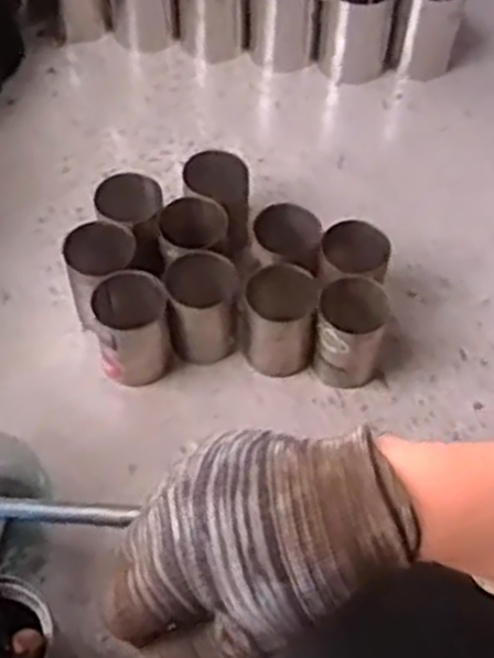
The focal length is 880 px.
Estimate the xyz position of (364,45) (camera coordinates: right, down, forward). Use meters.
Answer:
(0.199, -0.478, 1.466)

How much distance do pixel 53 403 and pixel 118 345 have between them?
0.125 metres

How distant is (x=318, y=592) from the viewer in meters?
0.376

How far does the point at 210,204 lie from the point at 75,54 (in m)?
0.525

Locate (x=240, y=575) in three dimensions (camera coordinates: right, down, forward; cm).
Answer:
(-0.2, 10.4, 37.1)

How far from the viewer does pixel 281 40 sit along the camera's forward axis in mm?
1486

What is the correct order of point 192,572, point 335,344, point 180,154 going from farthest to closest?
point 180,154 → point 335,344 → point 192,572

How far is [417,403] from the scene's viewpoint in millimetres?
1145

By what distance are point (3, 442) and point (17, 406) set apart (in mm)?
55

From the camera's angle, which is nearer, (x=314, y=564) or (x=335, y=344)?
(x=314, y=564)

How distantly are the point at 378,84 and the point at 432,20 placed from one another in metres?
0.138

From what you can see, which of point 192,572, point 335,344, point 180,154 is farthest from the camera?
point 180,154

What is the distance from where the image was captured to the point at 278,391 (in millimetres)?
1140

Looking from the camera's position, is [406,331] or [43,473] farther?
[406,331]

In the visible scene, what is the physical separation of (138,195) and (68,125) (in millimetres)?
338

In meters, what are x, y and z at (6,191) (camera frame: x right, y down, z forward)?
(-0.363, -0.209, 1.348)

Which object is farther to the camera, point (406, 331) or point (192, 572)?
point (406, 331)

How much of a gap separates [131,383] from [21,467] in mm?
169

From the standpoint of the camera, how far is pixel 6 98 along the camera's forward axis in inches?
56.88

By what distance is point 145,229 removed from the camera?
1.139 meters

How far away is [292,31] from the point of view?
1473 mm

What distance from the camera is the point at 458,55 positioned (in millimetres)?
1558

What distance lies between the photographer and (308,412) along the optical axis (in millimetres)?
1132
